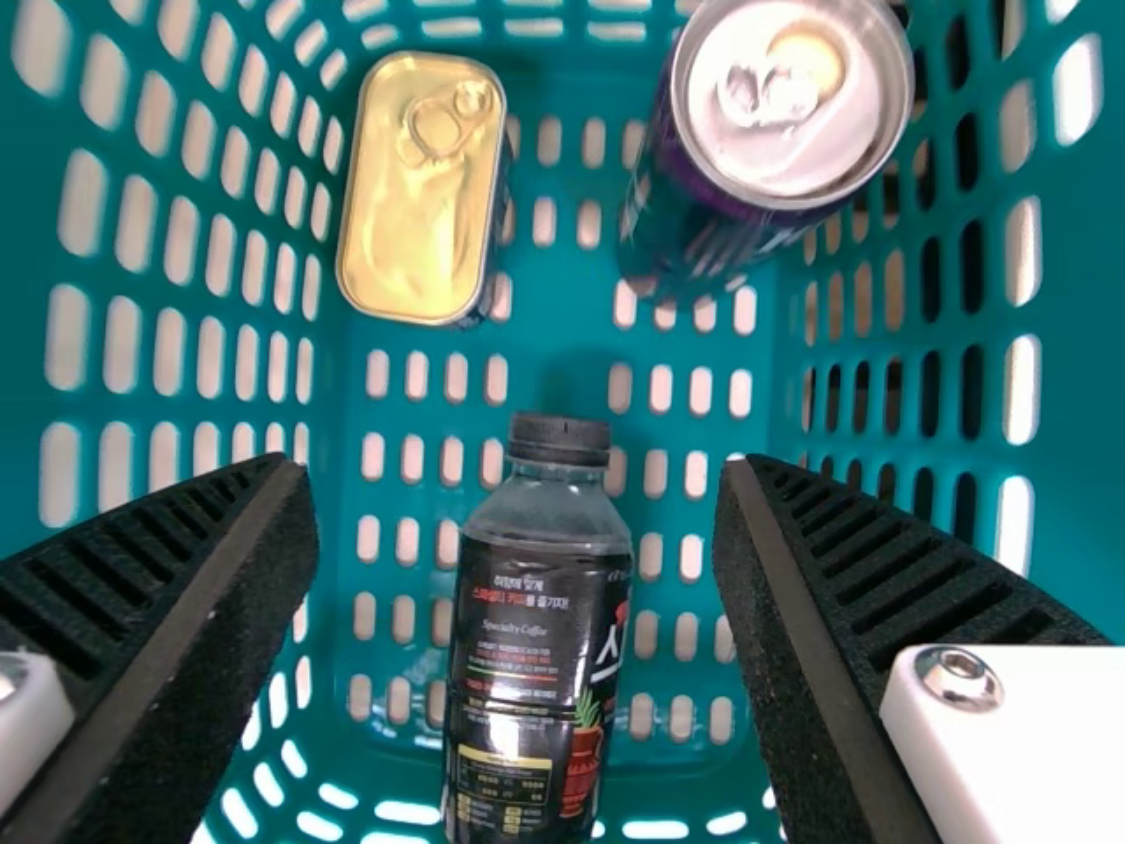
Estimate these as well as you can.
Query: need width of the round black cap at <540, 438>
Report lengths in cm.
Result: 1.7 centimetres.
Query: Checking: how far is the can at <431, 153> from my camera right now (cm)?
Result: 26.2 centimetres.
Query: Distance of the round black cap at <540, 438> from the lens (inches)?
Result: 10.0 inches.
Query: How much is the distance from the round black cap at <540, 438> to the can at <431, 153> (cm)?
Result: 11.7 centimetres.
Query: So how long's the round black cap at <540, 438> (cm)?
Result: 3.8 centimetres.
